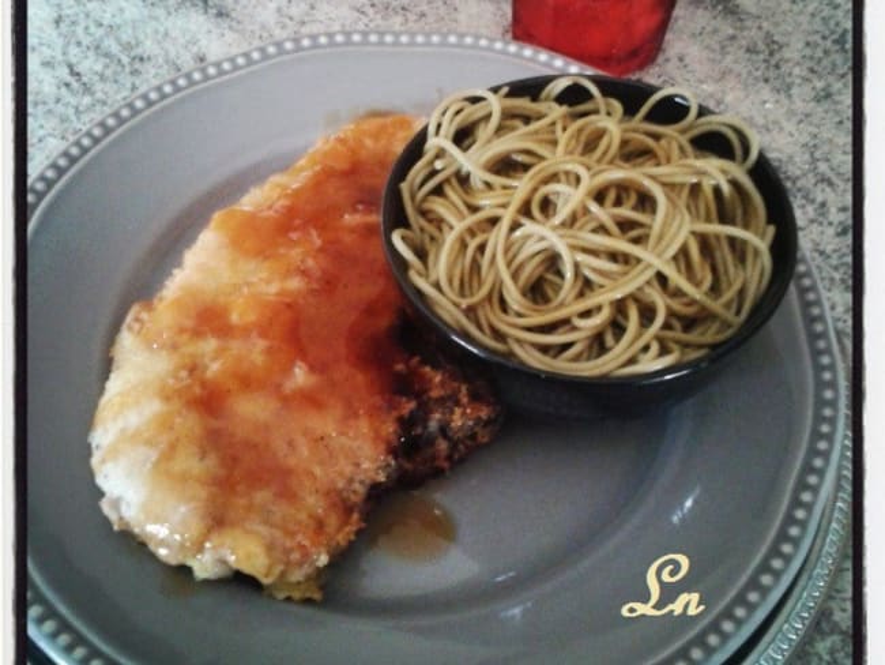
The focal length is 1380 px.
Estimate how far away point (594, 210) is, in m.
0.458
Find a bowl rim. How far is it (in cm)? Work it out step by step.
Pixel: (637, 379)
Edges: (384, 232), (793, 273)
Apparent size = sqrt((793 - 384)^2 + (273 - 232)^2) = 411 px
Physical size ≈ 12.9 cm
Distance from the camera = focal length * physical size / apparent size = 1380 * 12.9 / 411 = 43.3 cm
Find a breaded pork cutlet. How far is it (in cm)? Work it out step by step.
Pixel: (281, 382)
Edges: (195, 574), (395, 116)
Apparent size = sqrt((395 - 195)^2 + (574 - 116)^2) = 500 px
Physical size ≈ 15.6 cm
Distance from the camera = focal length * physical size / apparent size = 1380 * 15.6 / 500 = 43.1 cm
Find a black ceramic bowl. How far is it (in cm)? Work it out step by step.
Pixel: (603, 390)
Edges: (420, 316), (795, 251)
Apparent size = sqrt((795 - 420)^2 + (316 - 251)^2) = 381 px
Physical size ≈ 11.7 cm
Distance from the camera = focal length * physical size / apparent size = 1380 * 11.7 / 381 = 42.4 cm
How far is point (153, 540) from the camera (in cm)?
40.7
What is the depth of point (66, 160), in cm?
48.8
